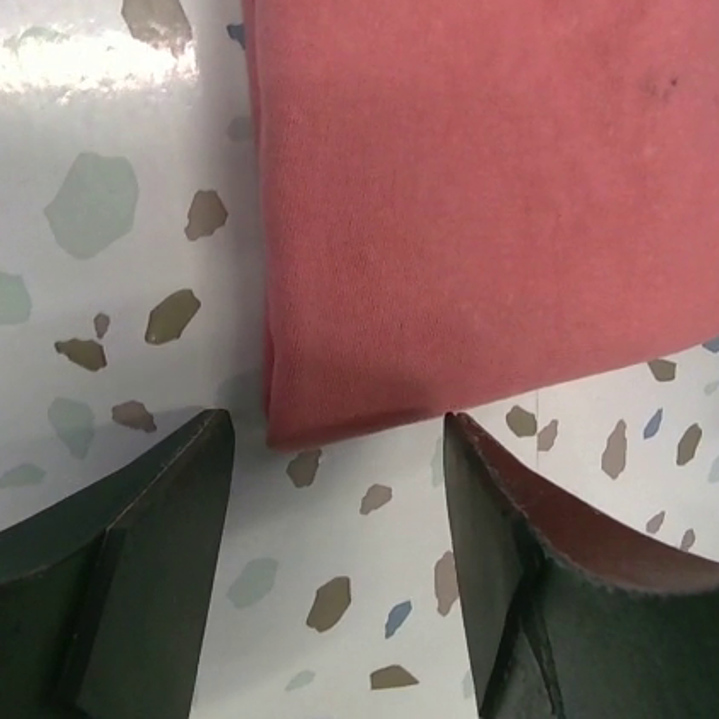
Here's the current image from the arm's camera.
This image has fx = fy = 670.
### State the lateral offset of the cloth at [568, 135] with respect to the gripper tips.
Right 5.6 cm.

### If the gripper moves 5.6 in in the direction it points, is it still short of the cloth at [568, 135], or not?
Nope.

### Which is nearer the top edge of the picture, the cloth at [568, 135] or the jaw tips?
The cloth at [568, 135].

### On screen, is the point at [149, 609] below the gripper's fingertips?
Yep.

